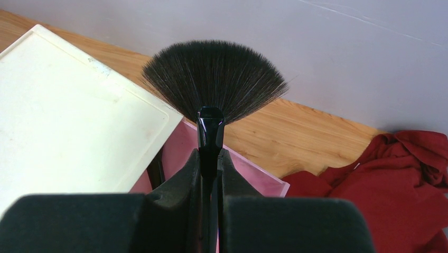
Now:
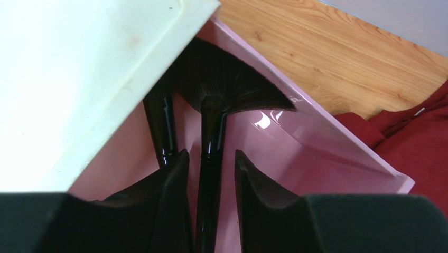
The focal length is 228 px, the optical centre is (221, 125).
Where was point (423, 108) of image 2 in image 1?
[359, 163]
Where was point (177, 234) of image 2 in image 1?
on the gripper
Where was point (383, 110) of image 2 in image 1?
[328, 167]
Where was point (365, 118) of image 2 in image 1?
[317, 174]
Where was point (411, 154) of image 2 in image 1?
[353, 199]
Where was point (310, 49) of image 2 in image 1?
[267, 126]
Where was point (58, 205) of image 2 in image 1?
on the gripper
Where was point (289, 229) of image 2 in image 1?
on the gripper
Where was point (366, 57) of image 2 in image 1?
[309, 129]
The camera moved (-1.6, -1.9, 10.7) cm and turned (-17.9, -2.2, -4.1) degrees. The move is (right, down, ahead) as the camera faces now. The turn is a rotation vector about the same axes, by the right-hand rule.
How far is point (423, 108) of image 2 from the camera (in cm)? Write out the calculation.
Same point in image 1: (359, 163)
Lens distortion: small
With the camera's turn undone = (359, 163) rotated by (17.9, 2.2, 4.1) degrees = (369, 102)
Parallax in x = 369 - 423 = -54 px
Pixels from centre = 369 - 221 = 148 px
Depth = (focal length · move right - pixels from centre · move ahead) / parallax = (228 · (-1.6) - 148 · 10.7) / (-54) = (-364.8 - 1583.6) / (-54) = -1948.4 / (-54) = 36.1 cm
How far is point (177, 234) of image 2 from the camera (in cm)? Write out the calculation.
Same point in image 1: it moves with the camera, so can't triangulate
Estimated depth ≈ 10.2 cm
